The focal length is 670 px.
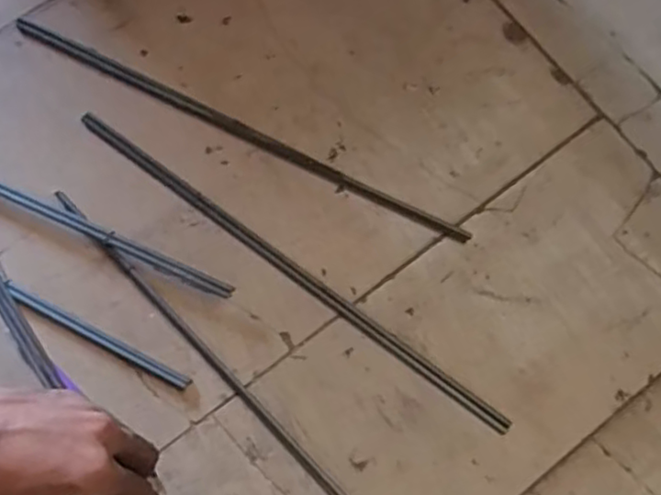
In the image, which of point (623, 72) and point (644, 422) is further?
point (623, 72)

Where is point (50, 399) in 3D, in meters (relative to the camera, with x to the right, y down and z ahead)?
(-0.162, 0.088, 0.381)

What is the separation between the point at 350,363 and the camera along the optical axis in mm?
494

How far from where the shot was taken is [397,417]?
0.484 m

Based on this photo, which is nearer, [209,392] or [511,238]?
[209,392]

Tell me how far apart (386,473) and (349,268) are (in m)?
0.152

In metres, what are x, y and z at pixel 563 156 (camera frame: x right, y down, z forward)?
(0.186, -0.073, 0.552)

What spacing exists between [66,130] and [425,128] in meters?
0.286

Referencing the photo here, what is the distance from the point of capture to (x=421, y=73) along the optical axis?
1.830 ft

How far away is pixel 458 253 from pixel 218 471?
241 mm

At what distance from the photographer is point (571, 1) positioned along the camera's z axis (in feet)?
1.948

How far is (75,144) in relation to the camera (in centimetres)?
53.1

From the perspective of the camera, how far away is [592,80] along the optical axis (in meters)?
0.572

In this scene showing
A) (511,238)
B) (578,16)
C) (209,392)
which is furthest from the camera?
(578,16)

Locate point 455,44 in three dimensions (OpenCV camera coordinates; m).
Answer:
(0.103, -0.167, 0.570)

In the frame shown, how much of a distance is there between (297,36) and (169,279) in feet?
0.750

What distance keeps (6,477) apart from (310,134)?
32.9 centimetres

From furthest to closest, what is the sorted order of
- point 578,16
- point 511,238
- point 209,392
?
point 578,16 > point 511,238 > point 209,392

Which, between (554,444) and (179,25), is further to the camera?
(179,25)

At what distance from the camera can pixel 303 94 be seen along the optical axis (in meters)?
0.550

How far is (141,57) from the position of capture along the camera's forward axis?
548 mm

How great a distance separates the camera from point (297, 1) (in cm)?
57.3

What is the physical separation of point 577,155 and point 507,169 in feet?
0.198
